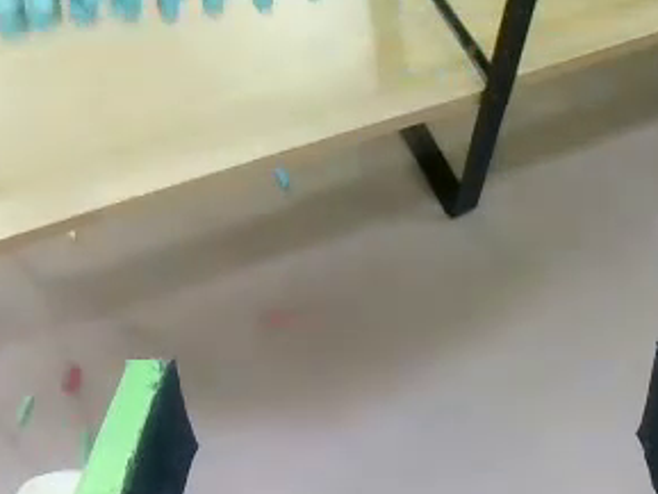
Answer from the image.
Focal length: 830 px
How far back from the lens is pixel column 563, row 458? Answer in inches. 22.0 in
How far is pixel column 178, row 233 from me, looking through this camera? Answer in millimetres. 637 mm
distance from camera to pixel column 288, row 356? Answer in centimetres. 59.3 cm
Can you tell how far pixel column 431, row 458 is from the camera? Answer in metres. 0.560 m
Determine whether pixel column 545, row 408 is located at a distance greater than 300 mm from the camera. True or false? true
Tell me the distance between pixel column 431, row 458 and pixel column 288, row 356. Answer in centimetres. 12.5 cm
